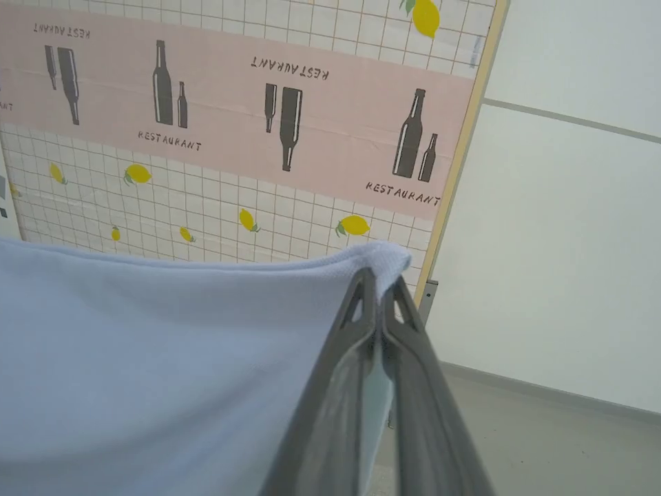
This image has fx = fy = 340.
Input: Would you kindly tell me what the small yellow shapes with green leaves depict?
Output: They are printed pictures of lemons.
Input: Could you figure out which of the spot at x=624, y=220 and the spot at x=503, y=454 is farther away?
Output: the spot at x=503, y=454
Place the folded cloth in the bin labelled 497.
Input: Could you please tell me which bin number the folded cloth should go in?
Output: Bin 497
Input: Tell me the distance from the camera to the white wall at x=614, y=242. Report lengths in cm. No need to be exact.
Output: 83 cm
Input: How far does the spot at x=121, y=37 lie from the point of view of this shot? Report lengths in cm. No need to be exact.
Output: 82 cm
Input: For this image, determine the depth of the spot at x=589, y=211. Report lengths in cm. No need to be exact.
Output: 82 cm
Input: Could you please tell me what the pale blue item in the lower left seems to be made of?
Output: Soft fabric
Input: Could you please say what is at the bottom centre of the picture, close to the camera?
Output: A dark gripper
